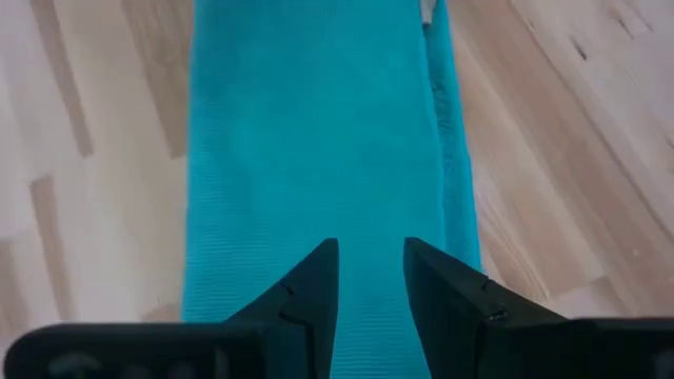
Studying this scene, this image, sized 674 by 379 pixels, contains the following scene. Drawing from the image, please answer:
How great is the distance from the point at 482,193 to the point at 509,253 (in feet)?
0.10

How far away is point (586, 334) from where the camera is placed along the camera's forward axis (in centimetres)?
3.9

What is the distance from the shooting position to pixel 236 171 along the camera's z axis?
186 mm

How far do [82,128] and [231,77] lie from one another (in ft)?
0.32

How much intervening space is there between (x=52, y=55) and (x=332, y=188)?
20.5 cm

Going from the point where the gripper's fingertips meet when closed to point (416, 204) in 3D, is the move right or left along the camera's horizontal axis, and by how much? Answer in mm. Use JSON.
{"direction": "right", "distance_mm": 29}

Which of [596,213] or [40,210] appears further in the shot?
[40,210]

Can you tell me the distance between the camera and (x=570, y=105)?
174 millimetres

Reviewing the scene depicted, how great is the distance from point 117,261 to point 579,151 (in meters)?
0.25

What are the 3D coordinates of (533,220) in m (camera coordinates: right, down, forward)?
(0.095, 0.014, 0.164)

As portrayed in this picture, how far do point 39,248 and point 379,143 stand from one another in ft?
0.65

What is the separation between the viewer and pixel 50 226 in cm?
19.3

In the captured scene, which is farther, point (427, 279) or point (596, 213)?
point (596, 213)

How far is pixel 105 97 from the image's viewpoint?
0.680 ft

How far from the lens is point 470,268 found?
81 mm

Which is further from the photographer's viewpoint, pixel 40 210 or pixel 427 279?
pixel 40 210

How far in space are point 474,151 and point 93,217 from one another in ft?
0.69

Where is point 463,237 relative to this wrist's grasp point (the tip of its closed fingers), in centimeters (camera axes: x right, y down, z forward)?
(5.0, 0.4, 5.6)

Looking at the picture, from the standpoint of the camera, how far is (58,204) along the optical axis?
19.6 cm

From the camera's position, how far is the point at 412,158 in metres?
0.18

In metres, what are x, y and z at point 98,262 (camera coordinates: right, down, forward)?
(-0.130, 0.039, 0.185)

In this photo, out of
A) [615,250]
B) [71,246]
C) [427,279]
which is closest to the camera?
[427,279]

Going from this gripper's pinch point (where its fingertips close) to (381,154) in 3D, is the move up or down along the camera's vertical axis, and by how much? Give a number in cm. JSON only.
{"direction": "up", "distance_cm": 3.8}

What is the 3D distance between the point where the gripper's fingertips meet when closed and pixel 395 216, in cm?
6.5

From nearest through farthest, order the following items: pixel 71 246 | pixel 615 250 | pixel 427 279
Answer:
1. pixel 427 279
2. pixel 615 250
3. pixel 71 246

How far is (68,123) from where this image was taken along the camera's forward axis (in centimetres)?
20.7

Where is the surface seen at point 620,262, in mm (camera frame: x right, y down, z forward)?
(131, 33, 156)
